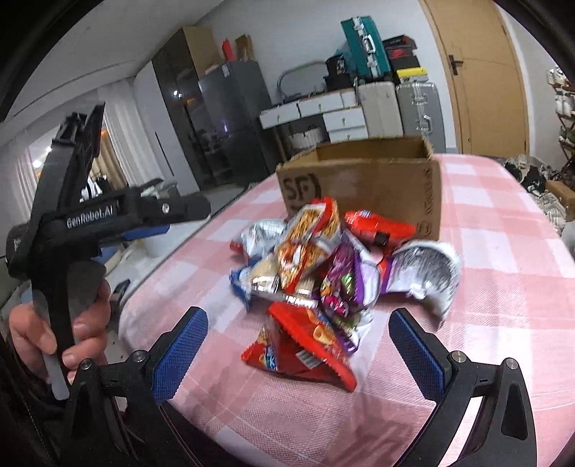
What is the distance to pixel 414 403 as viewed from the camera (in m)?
0.112

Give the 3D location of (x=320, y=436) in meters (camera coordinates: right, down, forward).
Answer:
(0.016, 0.133, 0.114)

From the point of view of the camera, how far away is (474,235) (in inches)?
8.75

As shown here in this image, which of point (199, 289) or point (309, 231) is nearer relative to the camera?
point (309, 231)

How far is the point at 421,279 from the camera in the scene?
173mm

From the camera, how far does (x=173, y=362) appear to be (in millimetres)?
67

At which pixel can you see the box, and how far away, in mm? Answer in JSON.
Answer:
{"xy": [363, 183], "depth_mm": 225}

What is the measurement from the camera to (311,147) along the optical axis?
6.647 ft

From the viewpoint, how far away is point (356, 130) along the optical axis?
68.15 inches

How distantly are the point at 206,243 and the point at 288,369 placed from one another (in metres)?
0.348

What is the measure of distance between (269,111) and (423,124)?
1.476 meters

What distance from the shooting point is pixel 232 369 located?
0.180 meters

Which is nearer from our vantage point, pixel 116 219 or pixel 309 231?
pixel 116 219

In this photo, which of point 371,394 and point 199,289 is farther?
point 199,289

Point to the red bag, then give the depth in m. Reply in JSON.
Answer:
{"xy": [302, 351], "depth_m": 0.138}

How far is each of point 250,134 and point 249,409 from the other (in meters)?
2.523

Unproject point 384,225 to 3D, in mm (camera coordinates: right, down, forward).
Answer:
(81, -22, 191)

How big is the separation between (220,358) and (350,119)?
6.679 ft

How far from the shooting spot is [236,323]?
23.1 centimetres
